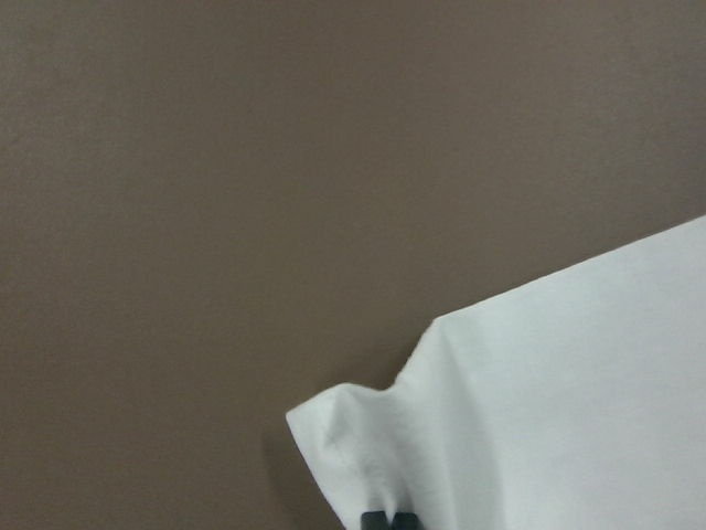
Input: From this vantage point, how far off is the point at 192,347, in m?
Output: 0.175 m
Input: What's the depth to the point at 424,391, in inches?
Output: 6.5 in
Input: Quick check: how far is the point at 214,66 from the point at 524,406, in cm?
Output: 16.8 cm
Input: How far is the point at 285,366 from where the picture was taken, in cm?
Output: 17.4 cm
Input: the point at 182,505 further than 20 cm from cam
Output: no
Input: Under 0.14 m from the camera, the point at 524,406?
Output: no
